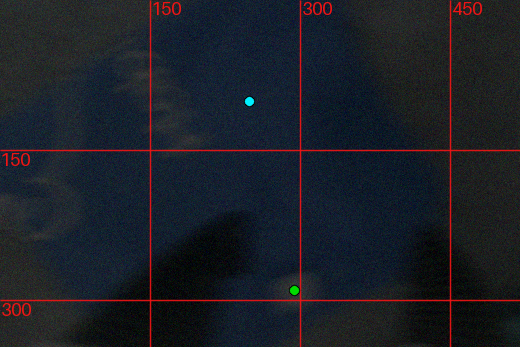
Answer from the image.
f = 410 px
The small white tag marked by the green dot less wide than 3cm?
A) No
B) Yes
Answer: B
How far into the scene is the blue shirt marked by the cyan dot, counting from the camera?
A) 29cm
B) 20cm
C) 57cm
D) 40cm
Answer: B
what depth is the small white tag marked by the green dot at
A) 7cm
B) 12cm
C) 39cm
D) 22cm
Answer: D
